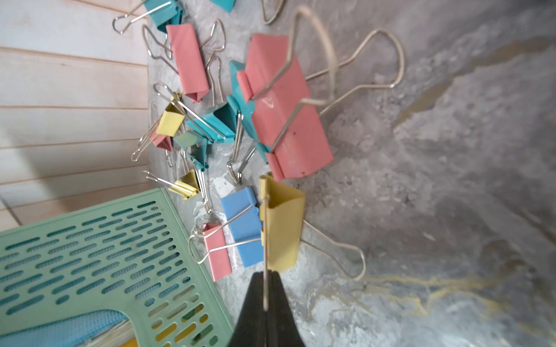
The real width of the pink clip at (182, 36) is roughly 20mm.
